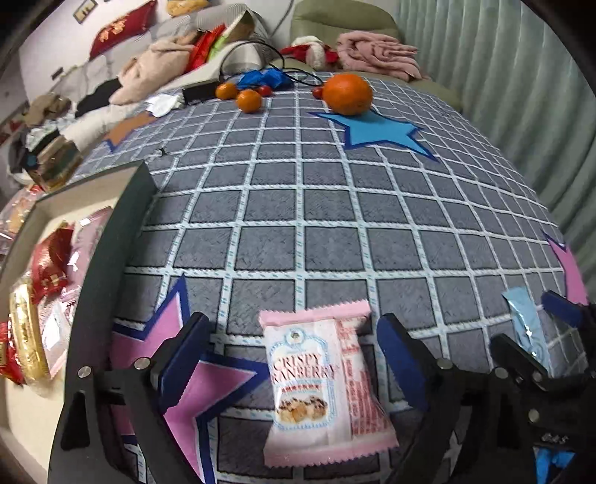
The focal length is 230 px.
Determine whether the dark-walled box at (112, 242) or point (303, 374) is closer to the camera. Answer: Point (303, 374).
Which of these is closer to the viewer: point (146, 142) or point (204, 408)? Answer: Point (204, 408).
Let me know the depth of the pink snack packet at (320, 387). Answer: 3.3 in.
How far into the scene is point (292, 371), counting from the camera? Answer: 3.5 in.
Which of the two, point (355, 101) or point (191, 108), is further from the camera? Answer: Point (191, 108).
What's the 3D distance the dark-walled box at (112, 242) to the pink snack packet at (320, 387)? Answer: 5.9 in.
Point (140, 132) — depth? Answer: 10.6 in.
